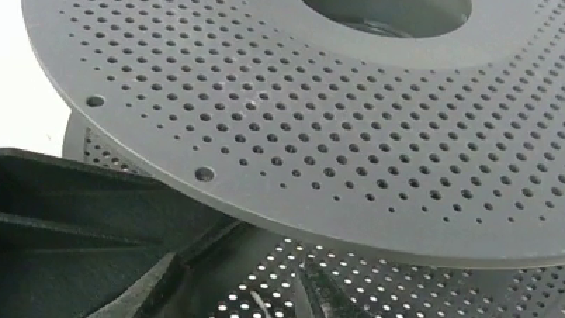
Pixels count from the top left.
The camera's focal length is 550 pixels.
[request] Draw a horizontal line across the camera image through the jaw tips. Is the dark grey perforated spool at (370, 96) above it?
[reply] Yes.
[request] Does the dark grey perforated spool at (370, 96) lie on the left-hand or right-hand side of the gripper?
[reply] right
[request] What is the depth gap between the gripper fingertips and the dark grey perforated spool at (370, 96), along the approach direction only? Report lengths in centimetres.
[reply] That'd be 1.5 centimetres.
